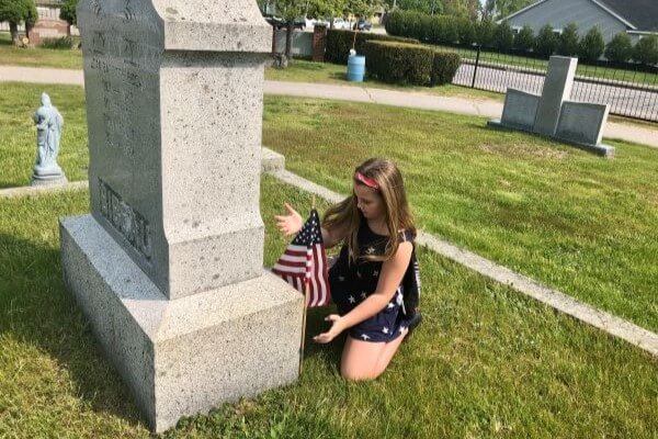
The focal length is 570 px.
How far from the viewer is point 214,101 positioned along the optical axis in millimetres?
2387

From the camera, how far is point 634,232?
18.2 feet

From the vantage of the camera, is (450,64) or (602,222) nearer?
(602,222)

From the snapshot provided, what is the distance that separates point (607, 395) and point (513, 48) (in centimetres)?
4342

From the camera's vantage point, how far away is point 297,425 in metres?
2.51

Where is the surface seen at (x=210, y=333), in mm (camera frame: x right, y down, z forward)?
(-511, 487, 2428)

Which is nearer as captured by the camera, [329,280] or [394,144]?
[329,280]

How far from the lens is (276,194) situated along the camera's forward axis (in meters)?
5.67

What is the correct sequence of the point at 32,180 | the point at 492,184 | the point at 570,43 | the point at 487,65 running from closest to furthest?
the point at 32,180
the point at 492,184
the point at 487,65
the point at 570,43

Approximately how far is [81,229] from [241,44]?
1641 millimetres

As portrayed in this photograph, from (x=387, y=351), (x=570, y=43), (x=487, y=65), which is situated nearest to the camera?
(x=387, y=351)

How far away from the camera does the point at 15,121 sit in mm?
8359

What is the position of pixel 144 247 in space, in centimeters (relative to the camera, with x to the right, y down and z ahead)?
(-89, 14, 274)

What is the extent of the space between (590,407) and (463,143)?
7.09 metres

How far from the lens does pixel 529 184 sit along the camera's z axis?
7090 millimetres

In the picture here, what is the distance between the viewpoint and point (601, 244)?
5.14 m

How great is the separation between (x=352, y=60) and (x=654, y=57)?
25.8 m

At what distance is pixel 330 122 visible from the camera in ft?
33.7

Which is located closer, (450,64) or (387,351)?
(387,351)

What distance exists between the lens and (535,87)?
20.8 metres

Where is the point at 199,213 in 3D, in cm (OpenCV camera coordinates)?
(-58, -3, 252)

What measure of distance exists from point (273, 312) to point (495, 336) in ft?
4.98

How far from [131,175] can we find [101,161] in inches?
21.0
